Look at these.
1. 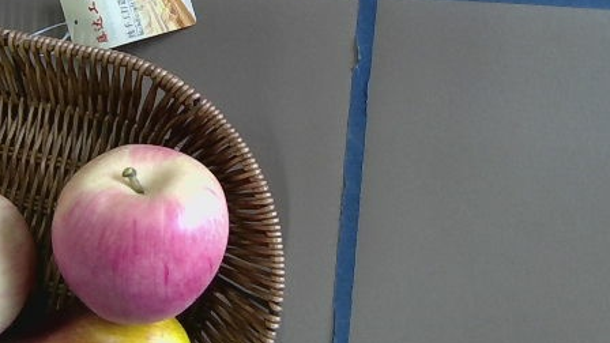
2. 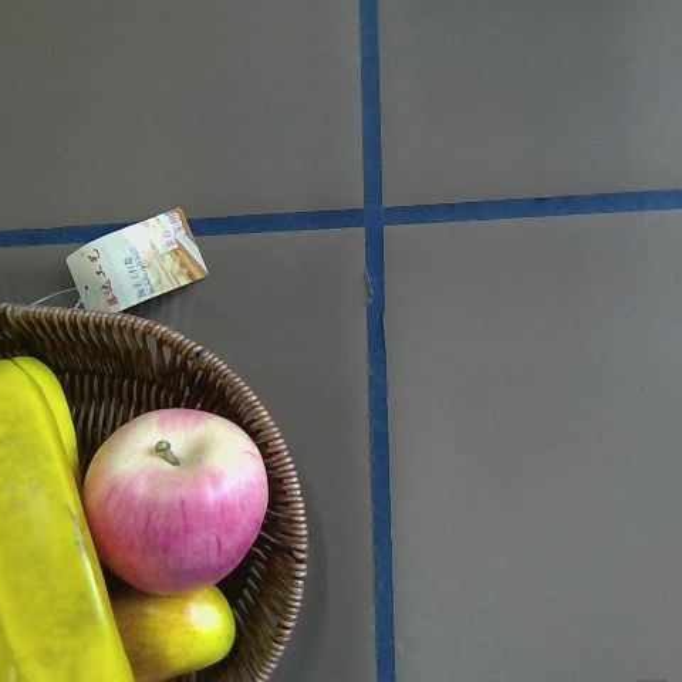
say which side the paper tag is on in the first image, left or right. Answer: left
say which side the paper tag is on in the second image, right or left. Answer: left
